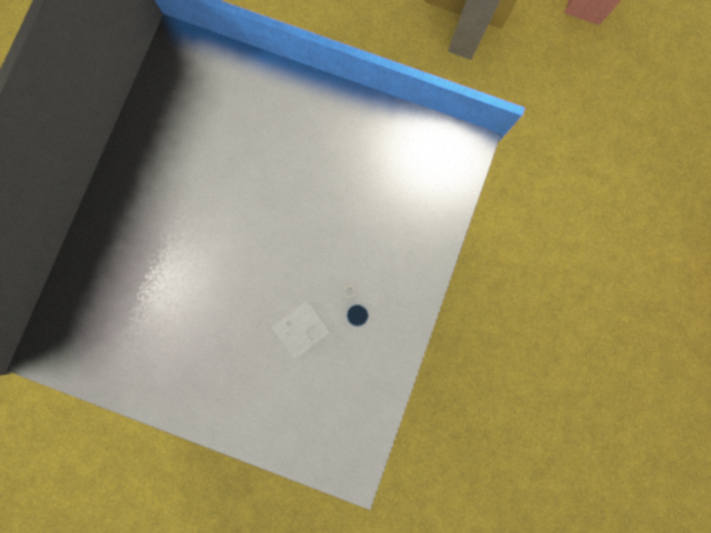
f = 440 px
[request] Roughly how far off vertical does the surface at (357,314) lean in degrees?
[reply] 89
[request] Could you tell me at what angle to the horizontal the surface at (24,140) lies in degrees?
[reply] 90
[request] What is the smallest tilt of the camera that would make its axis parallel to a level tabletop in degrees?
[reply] 84
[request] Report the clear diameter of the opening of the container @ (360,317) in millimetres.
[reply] 50
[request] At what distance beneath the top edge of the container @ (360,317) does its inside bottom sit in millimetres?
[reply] 76
